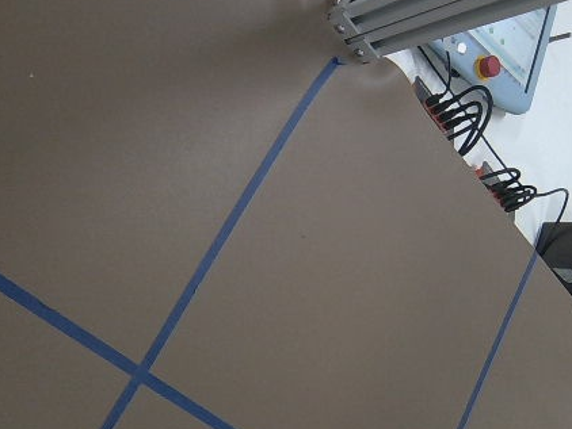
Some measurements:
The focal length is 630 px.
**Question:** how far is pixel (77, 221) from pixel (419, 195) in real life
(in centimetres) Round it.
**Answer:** Approximately 38 centimeters.

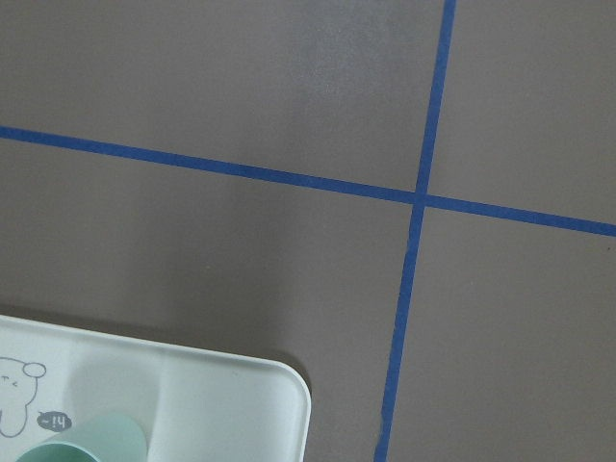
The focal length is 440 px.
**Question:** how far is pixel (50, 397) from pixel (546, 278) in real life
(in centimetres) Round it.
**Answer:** Approximately 42 centimeters.

